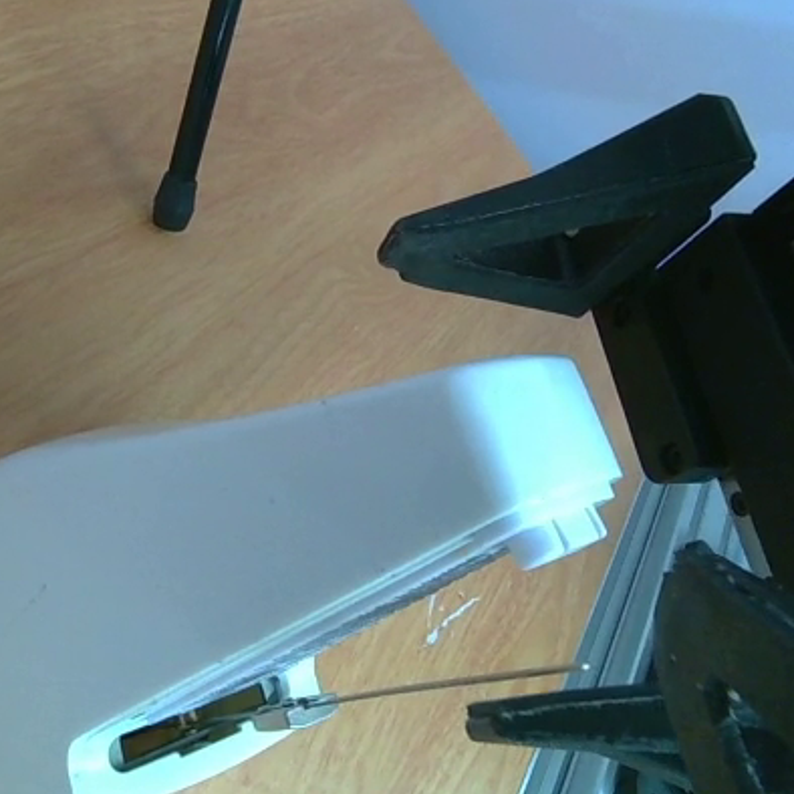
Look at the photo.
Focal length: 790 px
Query: Would a 140 millimetres advance of the TCP along its approach vector fall short of the black tripod music stand at 176,206?
Result: yep
Query: With a tolerance of 30 millimetres, is the gripper pointed at the black tripod music stand at 176,206?
Result: nope
